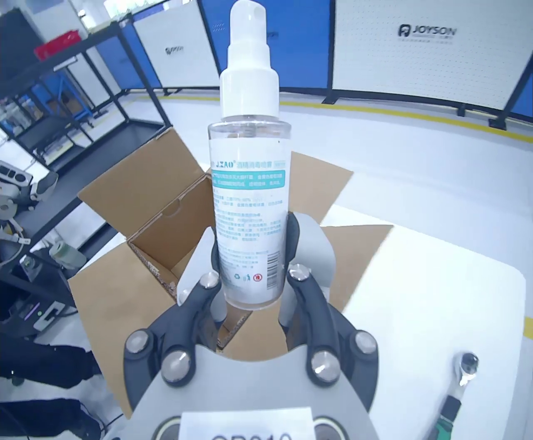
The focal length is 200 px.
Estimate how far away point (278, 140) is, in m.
0.09
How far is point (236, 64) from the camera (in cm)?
8.1
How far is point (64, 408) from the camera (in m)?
0.60
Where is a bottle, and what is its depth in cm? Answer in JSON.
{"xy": [248, 144], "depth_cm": 8.2}
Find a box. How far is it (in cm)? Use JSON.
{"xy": [156, 196], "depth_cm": 41.5}
